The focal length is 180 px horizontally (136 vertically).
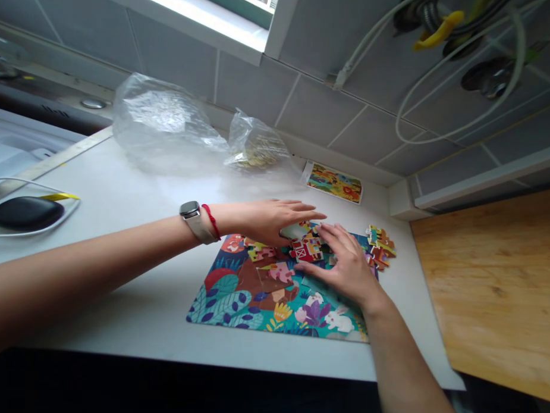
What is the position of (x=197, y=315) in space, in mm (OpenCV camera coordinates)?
(-100, 186, 257)

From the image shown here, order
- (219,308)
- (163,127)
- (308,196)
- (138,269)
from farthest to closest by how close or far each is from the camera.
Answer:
(308,196), (163,127), (219,308), (138,269)

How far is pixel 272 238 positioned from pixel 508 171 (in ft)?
1.460

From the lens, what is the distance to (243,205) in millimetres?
249

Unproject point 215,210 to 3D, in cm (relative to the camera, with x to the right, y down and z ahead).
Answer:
(-7.1, 0.7, 22.7)

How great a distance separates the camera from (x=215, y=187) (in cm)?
37.2

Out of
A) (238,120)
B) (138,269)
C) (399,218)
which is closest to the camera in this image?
(138,269)

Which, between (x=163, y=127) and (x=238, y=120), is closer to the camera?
(x=163, y=127)

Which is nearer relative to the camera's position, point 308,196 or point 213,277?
point 213,277

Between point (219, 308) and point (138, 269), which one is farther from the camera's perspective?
point (219, 308)

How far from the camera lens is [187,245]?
0.208 m

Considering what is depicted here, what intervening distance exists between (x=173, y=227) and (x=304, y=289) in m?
0.243

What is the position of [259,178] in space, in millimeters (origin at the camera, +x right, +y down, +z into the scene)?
(-33, -84, 415)

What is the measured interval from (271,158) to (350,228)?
0.284 m

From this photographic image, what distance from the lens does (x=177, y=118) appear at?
1.041 ft

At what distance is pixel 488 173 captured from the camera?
32.7 cm

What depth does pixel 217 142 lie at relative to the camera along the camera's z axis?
35.4cm

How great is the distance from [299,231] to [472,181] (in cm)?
38.1

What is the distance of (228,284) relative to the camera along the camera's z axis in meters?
0.287

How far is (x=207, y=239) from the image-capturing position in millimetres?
214

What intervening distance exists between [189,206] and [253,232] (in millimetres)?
86

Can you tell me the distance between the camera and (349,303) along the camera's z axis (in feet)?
1.067

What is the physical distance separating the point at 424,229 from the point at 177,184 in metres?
0.582
